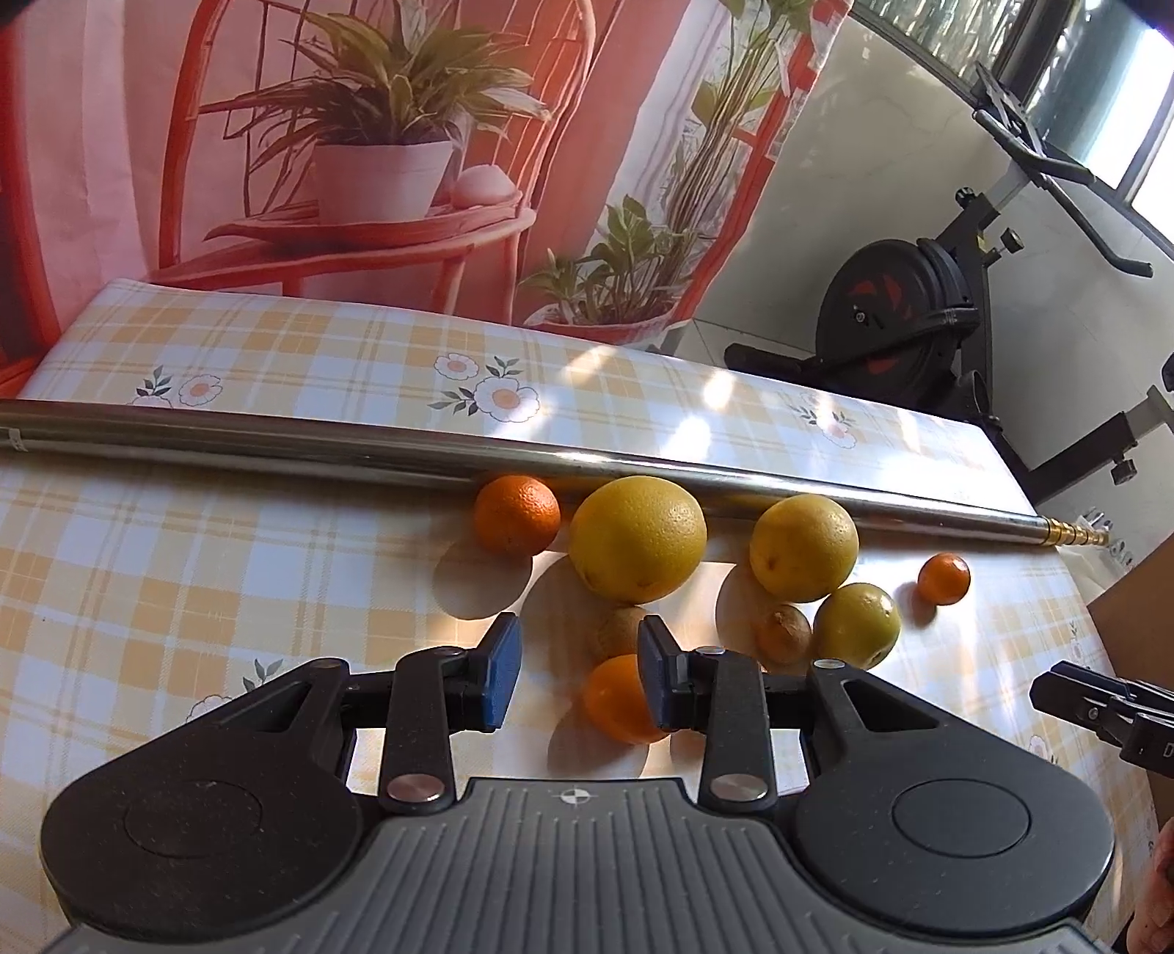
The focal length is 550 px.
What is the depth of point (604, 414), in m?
0.33
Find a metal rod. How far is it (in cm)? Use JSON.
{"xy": [169, 435], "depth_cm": 20.2}
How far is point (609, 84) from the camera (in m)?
0.48
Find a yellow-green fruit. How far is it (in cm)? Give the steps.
Location: (637, 534)
Edge pixels: (580, 576), (695, 499)
Size in pixels = √((695 − 580)² + (576 − 499)²) = 138 px
Actual size ≈ 5.9 cm
Depth = focal length × actual size / size in pixels = 550 × 5.9 / 138 = 23.5 cm
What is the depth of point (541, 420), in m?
0.31
